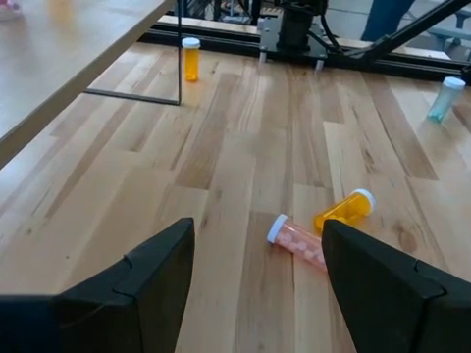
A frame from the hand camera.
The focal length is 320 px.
Centering the tool tip on the orange bottle at (356,206) calls for a sideways translation of 10.9 cm right.
The range from the camera to the pink bottle at (288,235) is 27.8 cm.
Seen from the wrist camera, the pink bottle at (288,235) is offset from the fingertips by 3.6 cm right.
The approach-axis offset between the TCP and the orange bottle at (356,206) is 18.9 cm.
